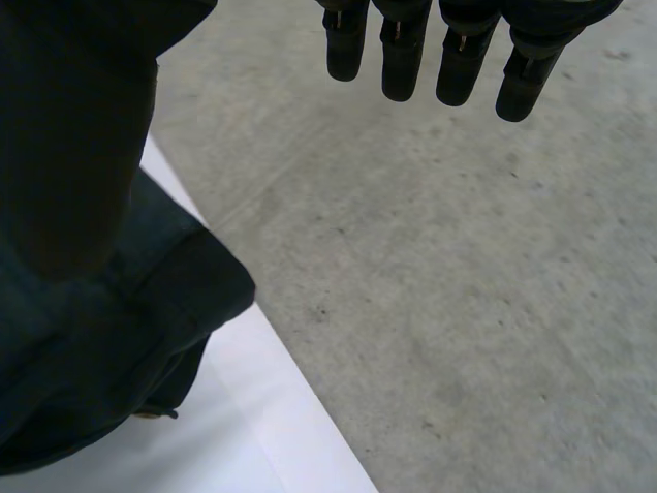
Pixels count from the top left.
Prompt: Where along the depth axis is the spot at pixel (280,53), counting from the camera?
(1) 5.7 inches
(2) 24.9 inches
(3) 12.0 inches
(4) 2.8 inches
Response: (2)

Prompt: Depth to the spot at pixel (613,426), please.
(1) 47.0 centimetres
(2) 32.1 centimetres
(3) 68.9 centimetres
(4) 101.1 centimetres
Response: (1)

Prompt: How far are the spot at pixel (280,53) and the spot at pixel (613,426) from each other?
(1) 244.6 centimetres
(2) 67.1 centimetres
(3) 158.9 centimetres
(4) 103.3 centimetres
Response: (2)

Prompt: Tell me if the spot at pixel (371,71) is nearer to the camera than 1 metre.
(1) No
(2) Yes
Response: (2)

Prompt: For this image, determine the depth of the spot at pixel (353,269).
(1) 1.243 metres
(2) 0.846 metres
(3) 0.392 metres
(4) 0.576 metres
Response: (4)

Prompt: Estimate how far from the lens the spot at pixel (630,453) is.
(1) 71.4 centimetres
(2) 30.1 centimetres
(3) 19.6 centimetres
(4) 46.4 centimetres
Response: (4)

